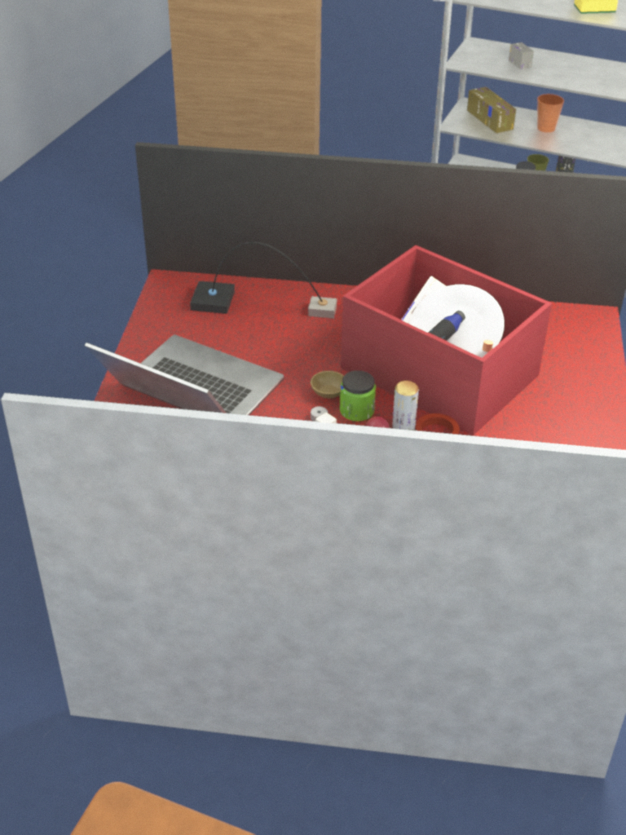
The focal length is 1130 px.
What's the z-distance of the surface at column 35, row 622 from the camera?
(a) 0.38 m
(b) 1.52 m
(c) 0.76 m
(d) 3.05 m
d
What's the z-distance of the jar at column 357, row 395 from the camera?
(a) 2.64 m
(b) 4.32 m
a
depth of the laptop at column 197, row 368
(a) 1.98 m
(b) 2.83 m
b
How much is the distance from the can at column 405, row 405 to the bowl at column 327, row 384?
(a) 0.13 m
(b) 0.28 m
b
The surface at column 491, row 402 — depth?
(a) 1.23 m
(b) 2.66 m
b
